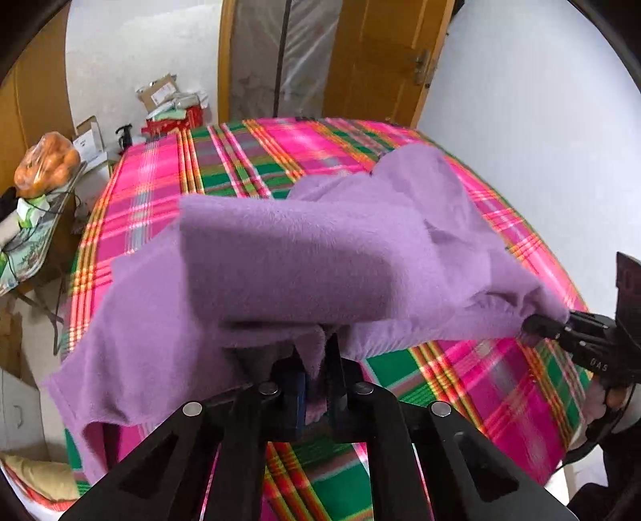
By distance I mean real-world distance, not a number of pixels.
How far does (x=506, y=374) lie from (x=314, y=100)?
2086 millimetres

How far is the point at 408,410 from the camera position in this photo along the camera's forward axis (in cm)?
7.1

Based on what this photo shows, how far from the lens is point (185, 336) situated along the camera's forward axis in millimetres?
141

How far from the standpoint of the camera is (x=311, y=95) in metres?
1.572

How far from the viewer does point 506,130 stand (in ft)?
2.283

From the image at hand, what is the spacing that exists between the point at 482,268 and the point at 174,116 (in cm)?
134.0

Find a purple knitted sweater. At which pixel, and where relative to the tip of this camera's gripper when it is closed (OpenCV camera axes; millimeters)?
[304, 265], offset (-5, -38, -48)

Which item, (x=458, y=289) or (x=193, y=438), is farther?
(x=458, y=289)

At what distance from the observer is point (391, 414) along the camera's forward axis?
0.209ft

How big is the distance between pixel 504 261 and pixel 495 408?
0.136 metres

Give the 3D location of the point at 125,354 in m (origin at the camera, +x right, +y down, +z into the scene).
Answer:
(-0.130, 0.053, 0.122)

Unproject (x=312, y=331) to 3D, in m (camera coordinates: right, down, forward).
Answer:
(-0.003, 0.023, 0.100)

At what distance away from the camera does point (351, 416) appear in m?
0.071

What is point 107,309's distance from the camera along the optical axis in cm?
13.8

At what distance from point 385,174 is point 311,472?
0.347 meters

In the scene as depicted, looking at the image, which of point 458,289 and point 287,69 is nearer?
point 458,289

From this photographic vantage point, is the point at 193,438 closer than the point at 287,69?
Yes

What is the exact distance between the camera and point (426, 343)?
19.4 centimetres

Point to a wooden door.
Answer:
(384, 60)
